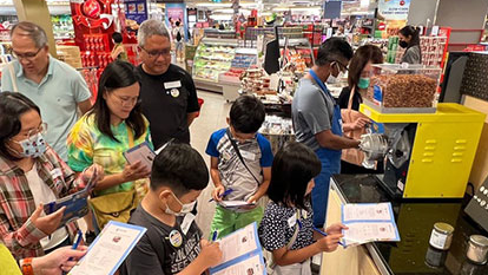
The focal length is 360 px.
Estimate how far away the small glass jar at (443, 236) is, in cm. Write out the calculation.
Edge pixels: (445, 222), (438, 249)
Real size ≈ 11.3 cm
Apparent size = sqrt((445 - 438)^2 + (249 - 222)^2) = 28 px
Depth = focal length * real size / apparent size = 360 * 11.3 / 28 = 145.3 cm
